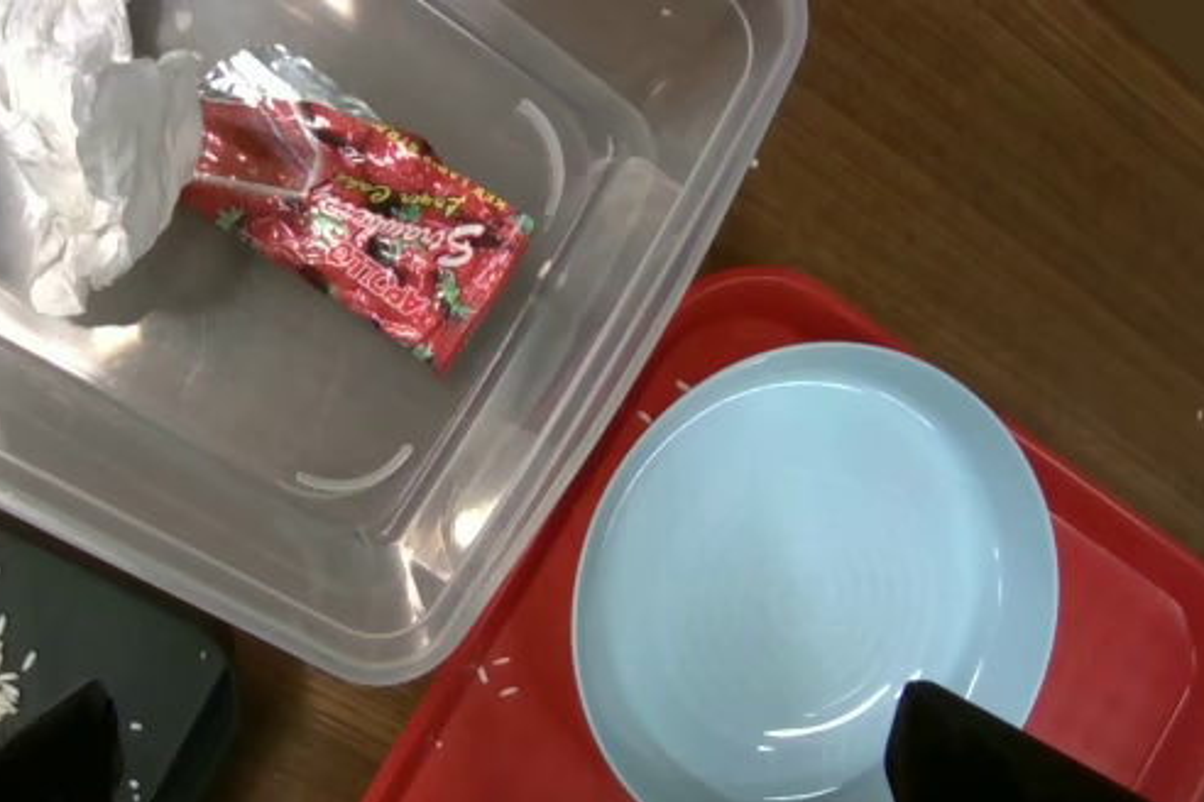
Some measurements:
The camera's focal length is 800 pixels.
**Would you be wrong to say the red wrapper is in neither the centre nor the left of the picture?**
Yes

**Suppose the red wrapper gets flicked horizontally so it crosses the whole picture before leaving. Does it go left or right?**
Right

